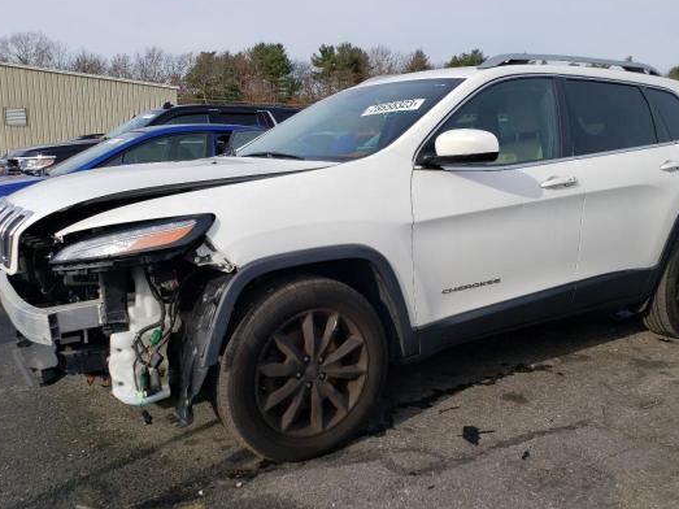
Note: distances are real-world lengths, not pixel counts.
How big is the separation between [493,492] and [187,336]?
143 centimetres

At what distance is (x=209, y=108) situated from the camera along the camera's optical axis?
935cm

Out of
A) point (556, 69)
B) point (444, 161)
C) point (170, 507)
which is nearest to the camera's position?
point (170, 507)

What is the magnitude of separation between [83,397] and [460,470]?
85.1 inches

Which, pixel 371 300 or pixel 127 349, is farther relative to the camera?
pixel 371 300

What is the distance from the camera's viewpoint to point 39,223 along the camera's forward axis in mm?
2712

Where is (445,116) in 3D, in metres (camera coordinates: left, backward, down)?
(-0.54, -3.26, -0.69)

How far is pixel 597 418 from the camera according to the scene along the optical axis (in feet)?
10.9

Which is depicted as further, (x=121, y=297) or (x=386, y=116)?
(x=386, y=116)

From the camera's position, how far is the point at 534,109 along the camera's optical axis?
371 cm

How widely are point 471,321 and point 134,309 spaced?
1662mm

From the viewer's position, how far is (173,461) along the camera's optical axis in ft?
9.73

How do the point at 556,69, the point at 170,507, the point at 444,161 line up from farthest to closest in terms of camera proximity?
1. the point at 556,69
2. the point at 444,161
3. the point at 170,507

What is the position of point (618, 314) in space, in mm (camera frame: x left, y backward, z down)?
(-2251, -5170, 487)

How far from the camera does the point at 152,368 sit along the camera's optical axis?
2707 mm

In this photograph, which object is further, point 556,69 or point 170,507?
point 556,69

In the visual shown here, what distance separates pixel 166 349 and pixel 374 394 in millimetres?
977

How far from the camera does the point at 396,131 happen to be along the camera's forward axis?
320cm

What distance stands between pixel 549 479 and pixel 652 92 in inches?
115

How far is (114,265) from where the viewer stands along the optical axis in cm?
249

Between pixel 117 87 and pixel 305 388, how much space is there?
2568 cm

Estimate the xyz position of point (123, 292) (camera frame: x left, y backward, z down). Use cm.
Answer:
(87, -264, 15)

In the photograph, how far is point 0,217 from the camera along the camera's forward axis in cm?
305
